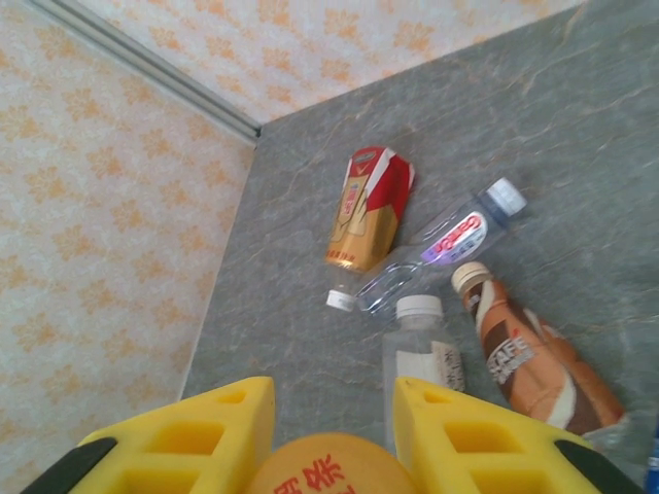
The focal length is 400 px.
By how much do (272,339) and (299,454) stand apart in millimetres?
505

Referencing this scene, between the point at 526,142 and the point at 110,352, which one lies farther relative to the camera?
the point at 110,352

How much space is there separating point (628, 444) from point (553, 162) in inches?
9.12

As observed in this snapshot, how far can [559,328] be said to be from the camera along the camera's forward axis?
31.8cm

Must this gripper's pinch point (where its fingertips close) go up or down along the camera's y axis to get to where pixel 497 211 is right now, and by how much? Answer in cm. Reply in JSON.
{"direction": "up", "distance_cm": 6.3}

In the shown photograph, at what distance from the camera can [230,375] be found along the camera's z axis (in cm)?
59.6

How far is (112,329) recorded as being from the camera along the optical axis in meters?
0.672

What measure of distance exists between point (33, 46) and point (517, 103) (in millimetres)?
680

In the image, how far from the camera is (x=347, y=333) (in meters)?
0.467

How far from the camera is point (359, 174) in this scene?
17.68 inches

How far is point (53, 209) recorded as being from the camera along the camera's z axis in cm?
61.3

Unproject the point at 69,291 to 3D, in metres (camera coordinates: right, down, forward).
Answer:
(-0.416, 0.076, 0.629)

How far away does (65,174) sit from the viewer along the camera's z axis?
24.56 inches

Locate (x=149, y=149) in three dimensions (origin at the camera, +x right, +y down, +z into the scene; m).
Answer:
(-0.328, -0.168, 0.714)

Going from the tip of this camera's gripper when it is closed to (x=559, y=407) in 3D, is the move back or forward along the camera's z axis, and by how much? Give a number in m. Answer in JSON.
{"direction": "forward", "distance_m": 0.155}

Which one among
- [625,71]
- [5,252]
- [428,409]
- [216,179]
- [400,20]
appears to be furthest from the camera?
[216,179]

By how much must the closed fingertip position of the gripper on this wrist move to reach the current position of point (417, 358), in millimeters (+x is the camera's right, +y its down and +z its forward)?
(67, 58, 231)

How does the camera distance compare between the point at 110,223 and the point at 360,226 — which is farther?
the point at 110,223

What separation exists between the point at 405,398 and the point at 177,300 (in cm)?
74.1

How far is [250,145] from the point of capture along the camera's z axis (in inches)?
33.71

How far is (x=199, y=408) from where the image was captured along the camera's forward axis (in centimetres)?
7.4

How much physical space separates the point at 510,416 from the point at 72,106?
2.478 feet

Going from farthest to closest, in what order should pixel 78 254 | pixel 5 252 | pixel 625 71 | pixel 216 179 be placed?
pixel 216 179
pixel 78 254
pixel 5 252
pixel 625 71

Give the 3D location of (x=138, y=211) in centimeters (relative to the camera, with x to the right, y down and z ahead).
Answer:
(-34.1, -5.6, 70.1)

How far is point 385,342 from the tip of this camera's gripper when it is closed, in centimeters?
27.2

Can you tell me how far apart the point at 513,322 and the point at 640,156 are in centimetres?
17.2

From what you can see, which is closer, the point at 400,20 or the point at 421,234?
the point at 421,234
